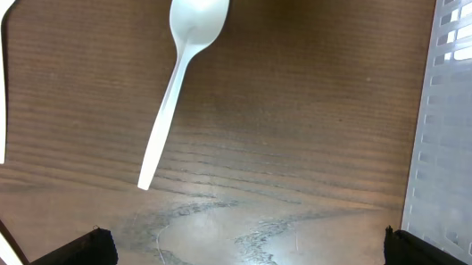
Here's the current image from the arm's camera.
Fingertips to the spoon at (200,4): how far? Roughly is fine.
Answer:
Straight-line range from the fingertips to the spoon at (200,4): 17 cm.
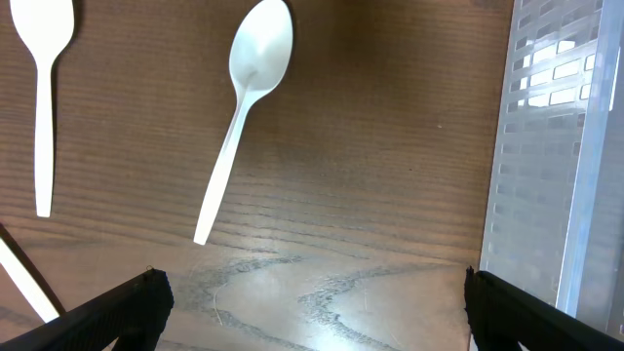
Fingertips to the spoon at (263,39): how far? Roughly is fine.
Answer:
Straight-line range from the fingertips to the spoon at (263,39): 17 cm.
